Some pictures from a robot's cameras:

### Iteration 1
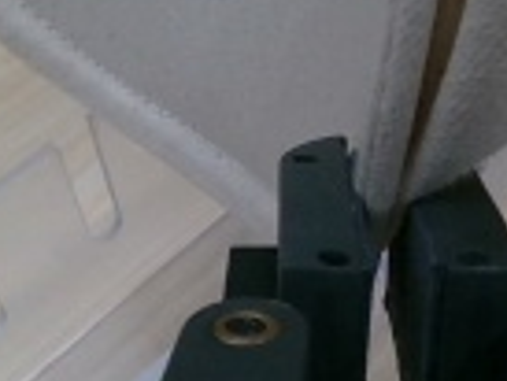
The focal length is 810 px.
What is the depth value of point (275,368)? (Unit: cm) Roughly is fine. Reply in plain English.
Somewhere near 7 centimetres.


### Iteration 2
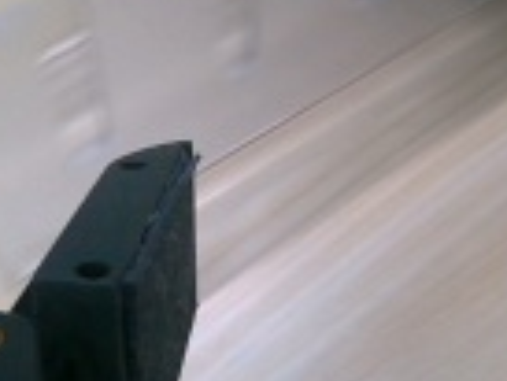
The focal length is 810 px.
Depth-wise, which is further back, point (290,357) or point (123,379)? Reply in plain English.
Probably point (290,357).

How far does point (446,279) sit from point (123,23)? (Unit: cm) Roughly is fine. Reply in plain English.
My estimate is 9 centimetres.

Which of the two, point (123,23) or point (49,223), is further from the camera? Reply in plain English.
Probably point (49,223).


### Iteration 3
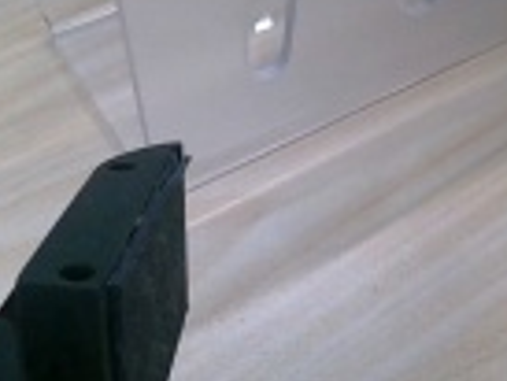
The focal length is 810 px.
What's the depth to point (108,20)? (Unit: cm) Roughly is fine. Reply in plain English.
I'd say 21 centimetres.

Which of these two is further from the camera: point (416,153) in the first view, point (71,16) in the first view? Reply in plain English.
Point (71,16) in the first view is more distant.

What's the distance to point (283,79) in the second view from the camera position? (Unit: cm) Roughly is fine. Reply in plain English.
Depth: 20 centimetres.

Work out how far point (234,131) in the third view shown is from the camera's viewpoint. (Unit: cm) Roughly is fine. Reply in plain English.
17 centimetres or so.

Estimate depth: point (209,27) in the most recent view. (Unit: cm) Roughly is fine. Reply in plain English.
It's about 14 centimetres away.

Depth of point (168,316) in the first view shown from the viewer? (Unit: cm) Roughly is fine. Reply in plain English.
About 23 centimetres.

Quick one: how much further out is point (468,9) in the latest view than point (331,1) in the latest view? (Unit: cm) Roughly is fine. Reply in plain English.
About 3 centimetres further away.

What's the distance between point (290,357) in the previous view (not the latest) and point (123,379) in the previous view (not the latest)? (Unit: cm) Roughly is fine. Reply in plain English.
About 10 centimetres apart.

